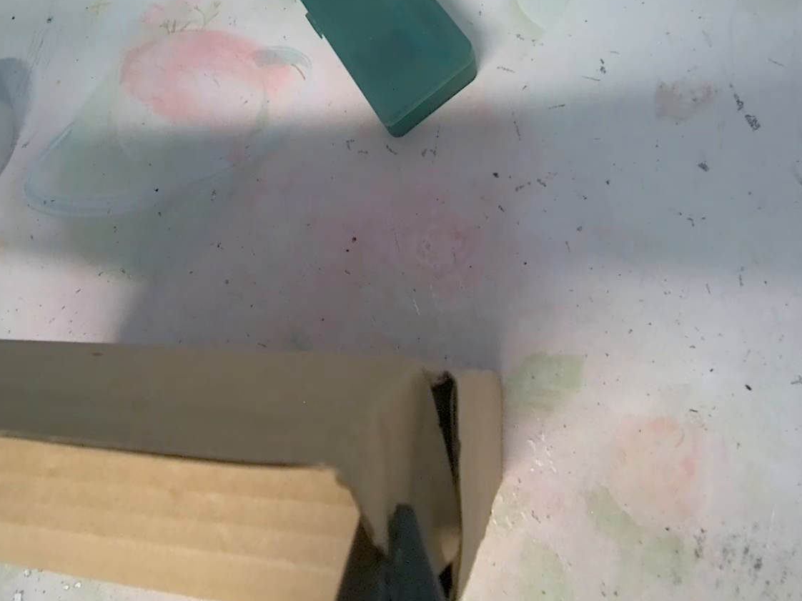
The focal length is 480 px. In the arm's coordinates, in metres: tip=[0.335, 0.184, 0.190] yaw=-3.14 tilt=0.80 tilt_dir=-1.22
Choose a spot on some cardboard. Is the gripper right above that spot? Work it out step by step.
Cardboard: pixel (196, 474)
Spot straight below the gripper: (376, 532)
Error right in the image: about -0.027 m
Error up in the image: about 0.011 m
Image right, in the arm's axes = (cos(yaw), sin(yaw)) = (cos(-3.14), sin(-3.14)) = (-1.000, -0.002)
Image up, in the arm's axes = (-sin(yaw), cos(yaw)) = (0.002, -1.000)
Move = error right * image right + error up * image up = -0.027 * (-1.000, -0.002) + 0.011 * (0.002, -1.000) = (0.027, -0.011) m
New position = tip + move = (0.335, 0.184) + (0.027, -0.011) = (0.362, 0.173) m
Distance to move = sqrt(0.027^2 + (-0.011)^2) = 0.029 m
Lined up (within 0.02 m)? 0.029 >= 0.02, so no
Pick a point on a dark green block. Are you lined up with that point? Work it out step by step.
Dark green block: pixel (401, 46)
Spot straight below the gripper: (376, 532)
Error right in the image: about -0.037 m (measured in the arm's xy plane; from this camera angle, the point appears right of the landing spot)
Error up in the image: about 0.224 m
Image right, in the arm's axes = (cos(yaw), sin(yaw)) = (cos(-3.14), sin(-3.14)) = (-1.000, -0.002)
Image up, in the arm's axes = (-sin(yaw), cos(yaw)) = (0.002, -1.000)
Move = error right * image right + error up * image up = -0.037 * (-1.000, -0.002) + 0.224 * (0.002, -1.000) = (0.037, -0.224) m
New position = tip + move = (0.335, 0.184) + (0.037, -0.224) = (0.372, -0.040) m
Distance to move = sqrt(0.037^2 + (-0.224)^2) = 0.227 m
Lined up (within 0.02 m)? 0.227 >= 0.02, so no
